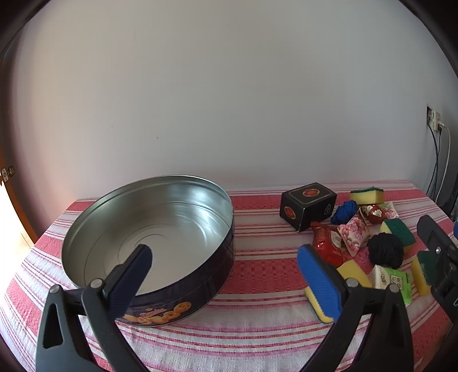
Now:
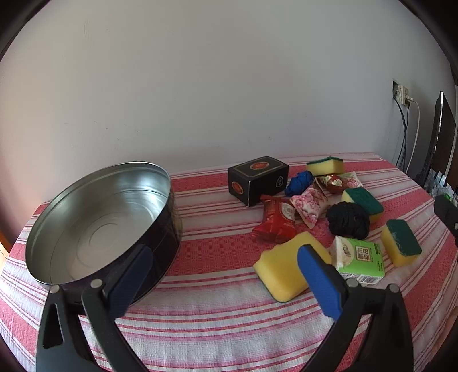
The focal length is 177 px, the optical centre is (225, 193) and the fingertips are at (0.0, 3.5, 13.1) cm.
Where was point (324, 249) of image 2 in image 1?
[365, 276]
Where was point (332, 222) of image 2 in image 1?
[372, 251]
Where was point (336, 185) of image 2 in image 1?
[376, 215]
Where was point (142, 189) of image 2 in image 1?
[192, 203]
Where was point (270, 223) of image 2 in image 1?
[321, 250]
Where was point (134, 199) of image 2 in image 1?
[183, 212]
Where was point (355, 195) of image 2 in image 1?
[392, 226]
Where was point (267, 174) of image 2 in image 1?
[318, 202]
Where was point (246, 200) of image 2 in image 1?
[298, 226]
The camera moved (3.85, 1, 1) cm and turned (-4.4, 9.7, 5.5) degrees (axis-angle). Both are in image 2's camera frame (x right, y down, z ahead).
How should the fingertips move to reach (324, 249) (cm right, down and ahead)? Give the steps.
Match in image 1: (365, 276)
Lens distortion: too large to triangulate
Estimated depth ≈ 15.3 cm
Right of the camera ≈ 10.1 cm
Down from the camera ≈ 5.7 cm
From the fingertips = (right, down, depth) − fingertips = (10.1, 5.7, 15.3) − (0.0, 3.5, 13.1) = (10.1, 2.2, 2.2) cm
Is that point where the fingertips would close? no
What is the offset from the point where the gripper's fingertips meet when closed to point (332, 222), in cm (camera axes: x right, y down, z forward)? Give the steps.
Match in image 1: (372, 251)
Lens distortion: too large to triangulate
Estimated depth ≈ 20.2 cm
Right of the camera ≈ 14.3 cm
Down from the camera ≈ 3.8 cm
From the fingertips = (right, down, depth) − fingertips = (14.3, 3.8, 20.2) − (0.0, 3.5, 13.1) = (14.3, 0.3, 7.1) cm
Is that point where the fingertips would close? no
